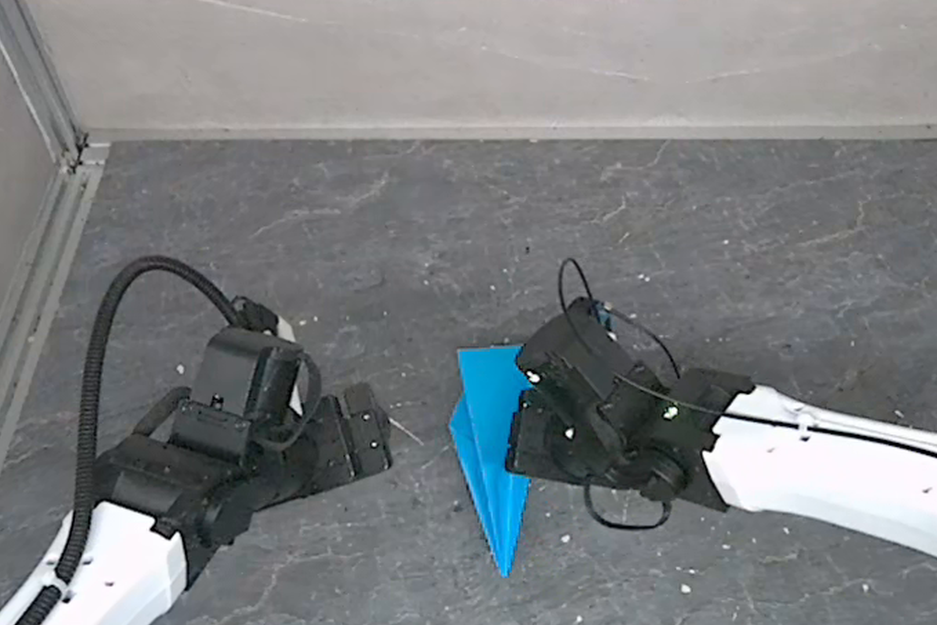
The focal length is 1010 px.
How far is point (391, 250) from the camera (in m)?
1.124
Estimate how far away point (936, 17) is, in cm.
114.4
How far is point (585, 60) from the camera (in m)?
1.188
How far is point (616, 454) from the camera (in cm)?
65.5
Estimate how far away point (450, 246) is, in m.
1.128
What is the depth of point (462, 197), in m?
1.180
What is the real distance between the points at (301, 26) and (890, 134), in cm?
73.7
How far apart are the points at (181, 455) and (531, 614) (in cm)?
40.4
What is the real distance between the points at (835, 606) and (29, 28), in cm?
102.6
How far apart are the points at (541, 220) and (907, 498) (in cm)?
67.7
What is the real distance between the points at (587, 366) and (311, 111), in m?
0.690
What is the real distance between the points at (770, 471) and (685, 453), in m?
0.054
